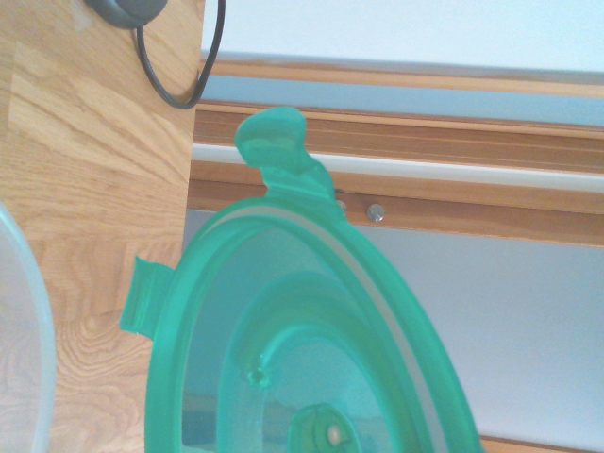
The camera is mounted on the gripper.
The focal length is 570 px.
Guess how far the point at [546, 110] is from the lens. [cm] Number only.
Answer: 142.0
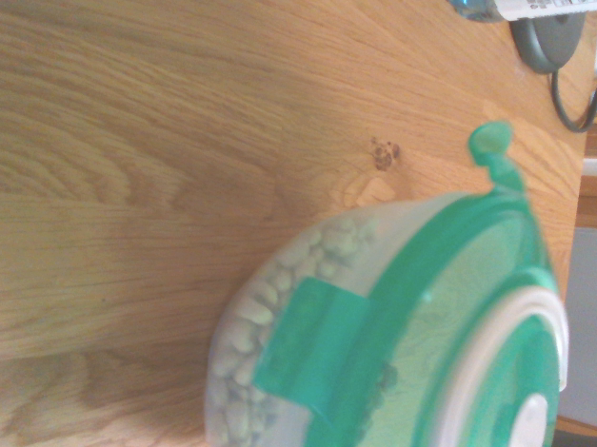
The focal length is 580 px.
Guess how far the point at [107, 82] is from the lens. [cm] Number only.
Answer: 18.7
